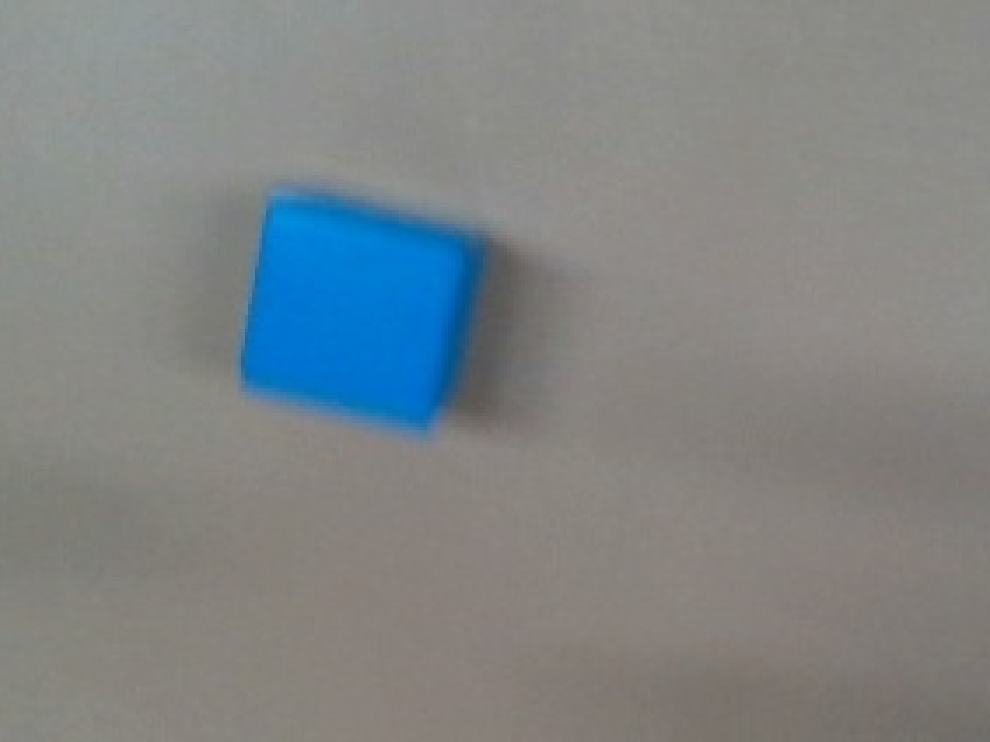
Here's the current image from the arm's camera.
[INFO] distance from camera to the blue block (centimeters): 33.6
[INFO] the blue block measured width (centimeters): 5.4
